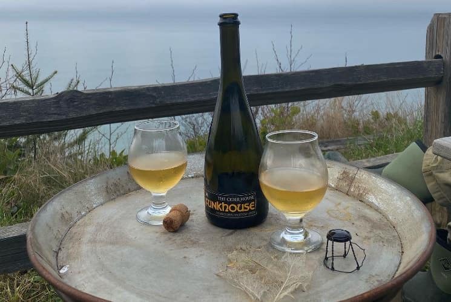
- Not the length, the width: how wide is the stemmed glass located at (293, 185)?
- 3.3 in
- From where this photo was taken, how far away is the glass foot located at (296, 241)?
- 37.8 in
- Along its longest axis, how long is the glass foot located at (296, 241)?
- 2.8 in
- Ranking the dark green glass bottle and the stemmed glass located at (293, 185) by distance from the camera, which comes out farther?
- the dark green glass bottle
